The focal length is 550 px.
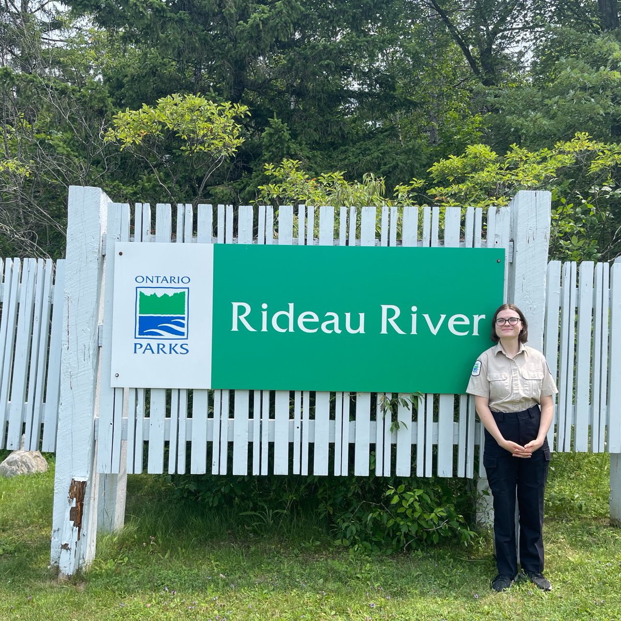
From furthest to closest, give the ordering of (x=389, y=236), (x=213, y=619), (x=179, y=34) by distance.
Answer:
(x=179, y=34)
(x=389, y=236)
(x=213, y=619)

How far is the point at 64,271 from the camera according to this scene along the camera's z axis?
158 inches

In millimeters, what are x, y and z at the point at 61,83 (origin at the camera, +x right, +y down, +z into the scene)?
(-4613, -4201, 10109)

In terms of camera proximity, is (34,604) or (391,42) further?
(391,42)

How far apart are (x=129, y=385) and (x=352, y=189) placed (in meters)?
2.65

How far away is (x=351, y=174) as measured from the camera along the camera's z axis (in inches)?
423

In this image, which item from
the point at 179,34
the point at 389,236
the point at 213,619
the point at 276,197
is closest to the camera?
the point at 213,619

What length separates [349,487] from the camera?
412 centimetres

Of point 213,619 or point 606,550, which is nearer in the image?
point 213,619

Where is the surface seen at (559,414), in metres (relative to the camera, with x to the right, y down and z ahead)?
(1.78, 0.75, 3.90)

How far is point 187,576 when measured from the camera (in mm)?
3611

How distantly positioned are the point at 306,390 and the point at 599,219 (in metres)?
6.63

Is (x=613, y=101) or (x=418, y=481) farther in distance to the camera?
(x=613, y=101)

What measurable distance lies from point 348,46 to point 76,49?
864cm

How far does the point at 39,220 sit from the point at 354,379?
27.3 ft

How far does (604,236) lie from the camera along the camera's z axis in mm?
8531

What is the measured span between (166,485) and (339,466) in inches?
85.9

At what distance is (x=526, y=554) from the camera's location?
3514 mm

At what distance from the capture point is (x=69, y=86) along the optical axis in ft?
33.1

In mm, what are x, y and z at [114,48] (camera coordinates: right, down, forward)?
(-5329, -7132, 14859)

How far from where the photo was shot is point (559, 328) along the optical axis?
4.05 m

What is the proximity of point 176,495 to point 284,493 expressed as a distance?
93cm

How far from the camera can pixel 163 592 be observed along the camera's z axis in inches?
134
